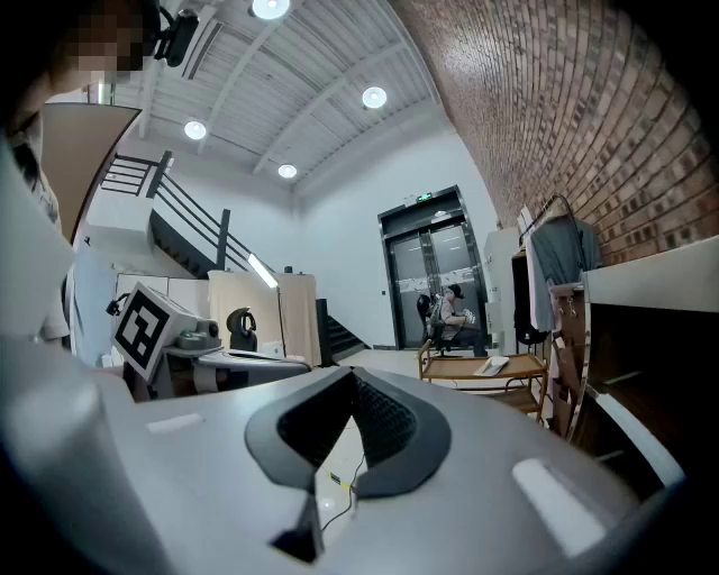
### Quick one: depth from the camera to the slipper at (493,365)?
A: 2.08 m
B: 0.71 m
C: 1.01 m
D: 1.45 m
B

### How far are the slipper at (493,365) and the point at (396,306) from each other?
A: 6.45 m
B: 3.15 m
B

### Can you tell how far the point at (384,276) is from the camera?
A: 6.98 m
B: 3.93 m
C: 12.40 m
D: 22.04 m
B

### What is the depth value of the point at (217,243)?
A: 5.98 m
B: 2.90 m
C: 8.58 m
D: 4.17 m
B

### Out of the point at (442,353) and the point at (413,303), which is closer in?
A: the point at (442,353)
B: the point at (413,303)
A

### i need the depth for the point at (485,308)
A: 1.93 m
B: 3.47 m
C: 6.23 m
A

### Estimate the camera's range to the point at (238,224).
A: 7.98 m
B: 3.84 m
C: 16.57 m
B

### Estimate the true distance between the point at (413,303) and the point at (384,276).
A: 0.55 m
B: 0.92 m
B

